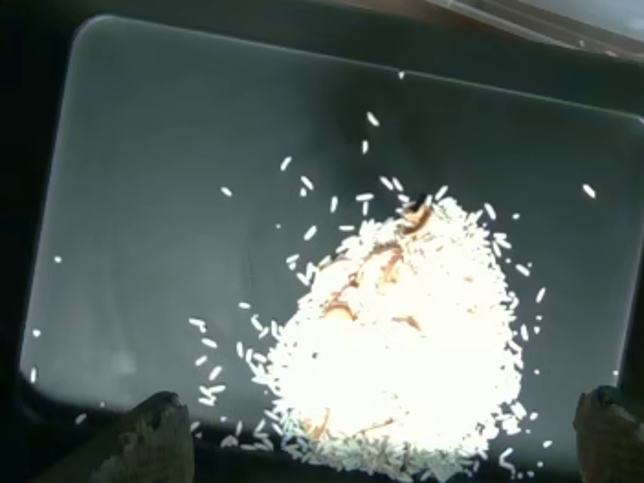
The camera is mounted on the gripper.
### Range to point (144, 281), in centimetres? No need to be exact. Don't use digits.
twenty-five centimetres

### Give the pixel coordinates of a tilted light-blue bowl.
no tilted light-blue bowl in this image

### Tell me the distance between the camera and point (586, 78). Use centimetres. No need to be exact. Don't use digits.
twenty-two centimetres

### How much distance separates the camera from the shallow black tray near (28, 98), in centimetres? No need to be exact. Don't use digits.
twenty-three centimetres

